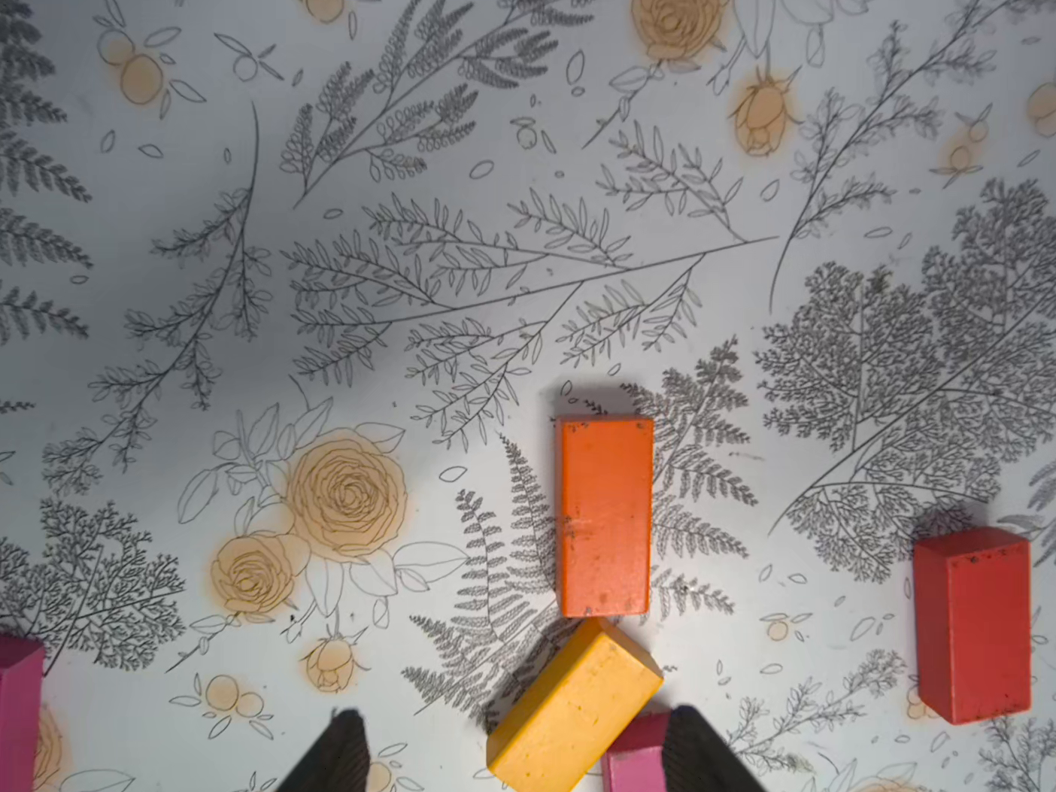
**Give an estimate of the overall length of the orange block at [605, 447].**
6.0 centimeters.

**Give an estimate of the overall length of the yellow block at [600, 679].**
6.2 centimeters.

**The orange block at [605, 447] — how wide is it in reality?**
2.9 centimeters.

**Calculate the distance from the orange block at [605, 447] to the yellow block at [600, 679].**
7.3 centimeters.

